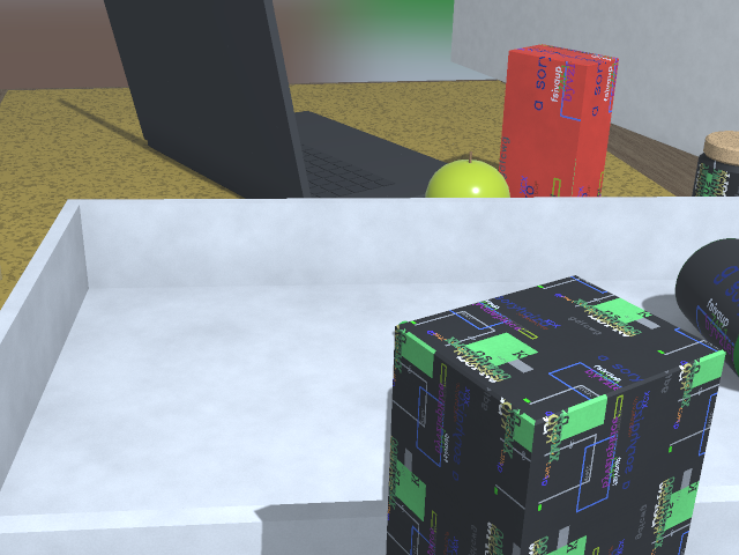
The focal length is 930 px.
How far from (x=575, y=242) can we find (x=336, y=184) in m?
0.298

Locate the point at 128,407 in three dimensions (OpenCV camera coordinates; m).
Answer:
(-0.154, 0.083, 0.599)

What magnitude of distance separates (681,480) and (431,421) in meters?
0.079

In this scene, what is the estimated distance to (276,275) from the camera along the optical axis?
2.521ft

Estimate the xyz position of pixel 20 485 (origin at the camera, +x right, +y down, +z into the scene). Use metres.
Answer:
(-0.195, 0.116, 0.525)

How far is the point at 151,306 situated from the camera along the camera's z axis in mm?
731

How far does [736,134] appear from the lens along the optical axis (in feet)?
2.705

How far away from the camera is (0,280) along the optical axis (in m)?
0.776

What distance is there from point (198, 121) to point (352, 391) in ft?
1.520

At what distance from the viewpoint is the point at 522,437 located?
0.771ft

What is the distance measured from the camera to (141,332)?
692 mm

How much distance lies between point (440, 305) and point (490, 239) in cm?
7.4

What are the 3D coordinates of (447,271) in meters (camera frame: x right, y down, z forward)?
(0.065, -0.005, 0.780)

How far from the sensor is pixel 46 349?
0.624m

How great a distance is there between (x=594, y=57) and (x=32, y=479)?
61.9cm

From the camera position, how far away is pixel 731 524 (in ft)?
1.356

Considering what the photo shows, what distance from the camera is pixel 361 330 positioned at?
0.703 m
